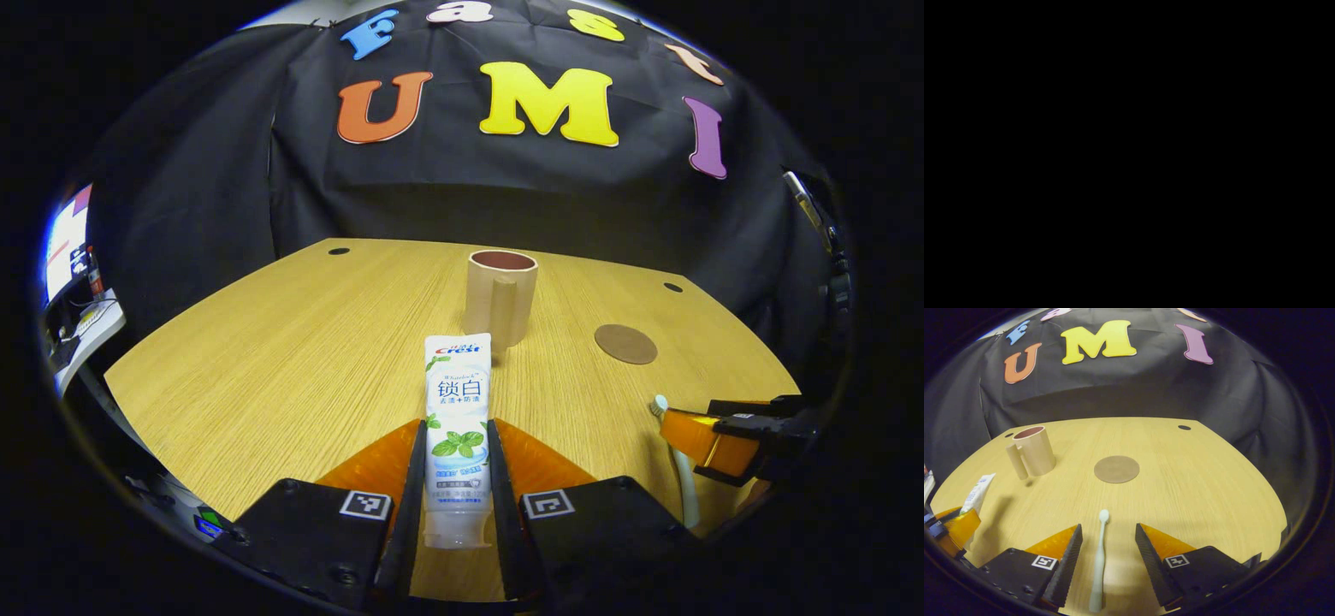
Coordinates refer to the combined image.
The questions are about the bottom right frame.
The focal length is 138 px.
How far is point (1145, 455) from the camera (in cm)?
32.4
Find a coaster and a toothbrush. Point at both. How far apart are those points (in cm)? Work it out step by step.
Coaster: pixel (1117, 469), depth: about 28.0 cm
Toothbrush: pixel (1101, 551), depth: about 13.4 cm
Difference across the image: about 11.0 cm
Depth difference = 28.0 - 13.4 = 14.6 cm
Total distance = sqrt(difference across the image^2 + depth difference^2) = sqrt(11.0^2 + 14.6^2) = 18.3 cm
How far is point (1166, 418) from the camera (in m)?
0.604
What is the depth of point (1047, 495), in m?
0.224
